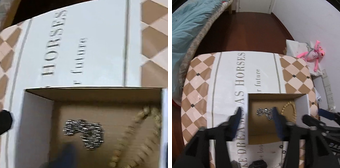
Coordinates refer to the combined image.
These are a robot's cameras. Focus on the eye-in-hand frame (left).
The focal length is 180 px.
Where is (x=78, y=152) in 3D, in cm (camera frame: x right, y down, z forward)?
(-1.1, 9.8, 24.1)

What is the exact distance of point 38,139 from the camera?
0.244 metres

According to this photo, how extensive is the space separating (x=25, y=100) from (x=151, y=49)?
0.189 m

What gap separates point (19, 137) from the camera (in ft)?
0.692

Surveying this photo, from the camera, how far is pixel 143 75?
0.765 ft

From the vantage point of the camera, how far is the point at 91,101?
247mm

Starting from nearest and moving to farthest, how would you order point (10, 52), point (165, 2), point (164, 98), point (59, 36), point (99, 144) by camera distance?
point (164, 98), point (99, 144), point (165, 2), point (59, 36), point (10, 52)

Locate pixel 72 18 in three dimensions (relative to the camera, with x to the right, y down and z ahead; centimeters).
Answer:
(-2.6, -12.7, 32.7)

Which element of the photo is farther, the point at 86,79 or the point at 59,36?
the point at 59,36

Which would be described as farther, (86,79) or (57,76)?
(57,76)

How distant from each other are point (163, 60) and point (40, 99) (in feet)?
0.608

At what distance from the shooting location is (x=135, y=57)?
24.6cm

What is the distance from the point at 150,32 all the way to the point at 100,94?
131 mm

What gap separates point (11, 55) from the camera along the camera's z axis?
38.1cm

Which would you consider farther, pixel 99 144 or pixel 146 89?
pixel 99 144

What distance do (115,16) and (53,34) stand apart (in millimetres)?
125

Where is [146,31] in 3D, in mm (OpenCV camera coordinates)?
(93, -82, 250)

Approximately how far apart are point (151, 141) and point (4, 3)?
2.080 feet

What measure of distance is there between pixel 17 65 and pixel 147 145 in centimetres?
29.7

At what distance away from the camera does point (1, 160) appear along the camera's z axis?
0.311 meters

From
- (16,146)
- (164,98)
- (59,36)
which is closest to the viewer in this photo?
(164,98)

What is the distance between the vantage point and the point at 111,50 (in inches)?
10.51

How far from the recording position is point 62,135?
0.261 meters
